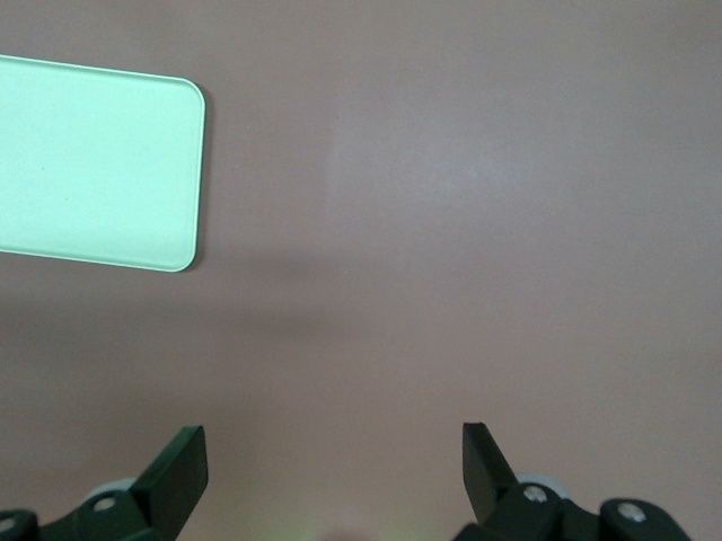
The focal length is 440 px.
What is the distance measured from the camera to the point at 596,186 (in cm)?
60.3

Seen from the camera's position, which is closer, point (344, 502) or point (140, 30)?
point (140, 30)

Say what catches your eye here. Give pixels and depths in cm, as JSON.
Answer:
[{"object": "rectangular light-green tray", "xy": [96, 163], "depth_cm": 60.5}]

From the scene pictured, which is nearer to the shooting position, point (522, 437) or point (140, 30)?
point (140, 30)

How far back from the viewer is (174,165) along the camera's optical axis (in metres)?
0.60

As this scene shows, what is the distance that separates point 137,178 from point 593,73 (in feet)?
2.10

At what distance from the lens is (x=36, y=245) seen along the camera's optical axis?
0.62 metres

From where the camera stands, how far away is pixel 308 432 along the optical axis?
0.66 meters

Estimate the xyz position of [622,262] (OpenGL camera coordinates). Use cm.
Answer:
(36.9, 1.5, -61.9)

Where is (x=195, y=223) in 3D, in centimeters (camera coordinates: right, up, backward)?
(-23.7, 6.9, -61.5)

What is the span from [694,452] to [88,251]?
953 millimetres

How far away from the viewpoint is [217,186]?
610 mm

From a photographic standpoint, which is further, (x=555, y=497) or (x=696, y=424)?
(x=696, y=424)

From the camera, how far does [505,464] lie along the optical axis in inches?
4.68

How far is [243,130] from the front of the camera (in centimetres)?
59.8

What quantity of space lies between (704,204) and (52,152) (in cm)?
91.3

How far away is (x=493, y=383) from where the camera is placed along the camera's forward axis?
0.65 m

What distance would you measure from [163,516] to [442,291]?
0.54m
